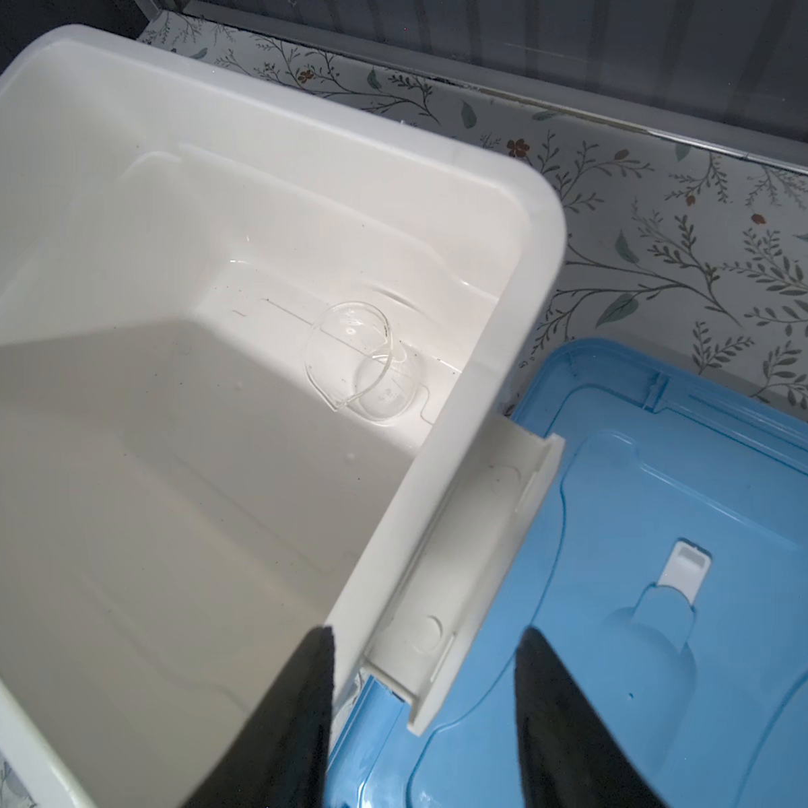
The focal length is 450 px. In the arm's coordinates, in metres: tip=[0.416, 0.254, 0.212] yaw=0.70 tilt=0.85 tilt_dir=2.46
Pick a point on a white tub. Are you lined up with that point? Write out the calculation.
White tub: at (291, 105)
Going straight down, the gripper lands at: (453, 629)
Error right in the picture ≈ -0.058 m
Error up in the picture ≈ 0.189 m
Picture right, in the arm's axes = (cos(yaw), sin(yaw)) = (cos(0.70), sin(0.70)) = (0.765, 0.644)
Picture up, in the arm's axes = (-sin(yaw), cos(yaw)) = (-0.644, 0.765)
Move = error right × picture right + error up × picture up = -0.058 × (0.765, 0.644) + 0.189 × (-0.644, 0.765) = (-0.166, 0.107) m
Goal = tip + move = (0.416, 0.254) + (-0.166, 0.107) = (0.250, 0.361) m
Distance to move = √((-0.166)² + 0.107²) = 0.197 m
Lined up (within 0.02 m)? 0.197 ≥ 0.02, so no
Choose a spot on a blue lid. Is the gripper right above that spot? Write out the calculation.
Blue lid: at (782, 559)
Going straight down, the gripper lands at: (453, 629)
Error right in the picture ≈ 0.159 m
Error up in the picture ≈ 0.021 m
Picture right, in the arm's axes = (cos(yaw), sin(yaw)) = (cos(0.70), sin(0.70)) = (0.765, 0.644)
Picture up, in the arm's axes = (-sin(yaw), cos(yaw)) = (-0.644, 0.765)
Move = error right × picture right + error up × picture up = 0.159 × (0.765, 0.644) + 0.021 × (-0.644, 0.765) = (0.108, 0.118) m
Goal = tip + move = (0.416, 0.254) + (0.108, 0.118) = (0.524, 0.372) m
Distance to move = √(0.108² + 0.118²) = 0.160 m
Lined up (within 0.02 m)? 0.160 ≥ 0.02, so no
